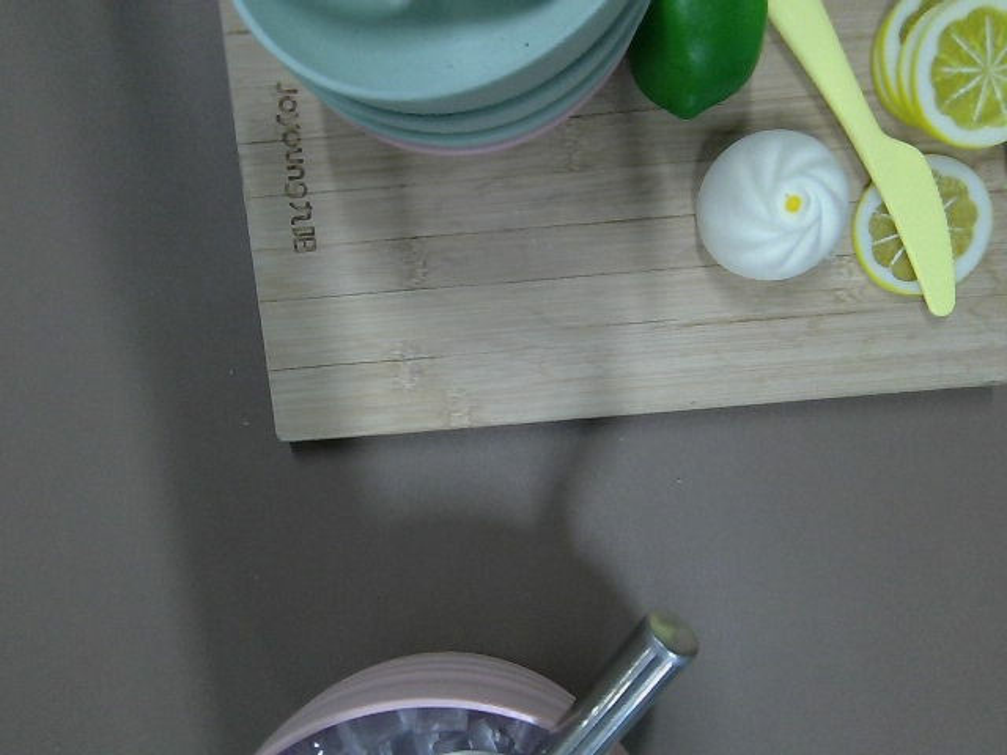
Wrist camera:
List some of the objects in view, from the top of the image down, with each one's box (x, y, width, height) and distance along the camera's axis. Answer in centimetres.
- wooden cutting board: [222, 0, 785, 440], 31.9 cm
- lemon slice: [903, 0, 104, 148], 29.0 cm
- green bell pepper: [628, 0, 140, 118], 26.2 cm
- teal bowl: [234, 0, 395, 113], 24.7 cm
- lemon slice: [872, 0, 72, 123], 29.3 cm
- yellow plastic knife: [768, 0, 187, 316], 30.5 cm
- lemon slice: [851, 156, 142, 140], 31.4 cm
- metal cylindrical handle: [535, 613, 164, 142], 21.9 cm

